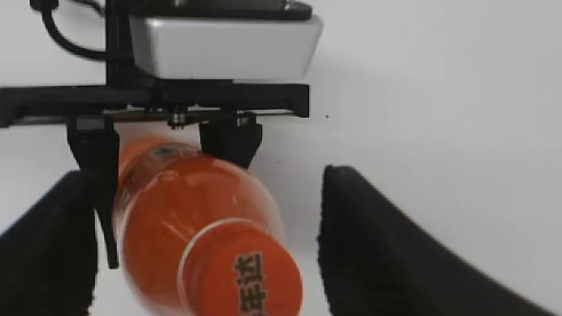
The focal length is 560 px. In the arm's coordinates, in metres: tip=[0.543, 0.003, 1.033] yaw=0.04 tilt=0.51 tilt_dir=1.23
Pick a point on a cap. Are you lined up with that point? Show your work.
Cap: at (244, 285)
Where the gripper would land: (161, 174)
Error right in the picture ≈ 0.013 m
Error up in the picture ≈ -0.023 m
Picture right, in the arm's axes = (cos(yaw), sin(yaw)) = (cos(0.04), sin(0.04)) = (0.999, 0.040)
Picture up, in the arm's axes = (-sin(yaw), cos(yaw)) = (-0.040, 0.999)
Move = error right × picture right + error up × picture up = 0.013 × (0.999, 0.040) + (-0.023) × (-0.040, 0.999) = (0.014, -0.022) m
Target = tip + move = (0.543, 0.003) + (0.014, -0.022) = (0.557, -0.019) m
Distance to move = √(0.014² + (-0.022)²) = 0.026 m
Lined up (within 0.02 m)? 0.026 ≥ 0.02, so no
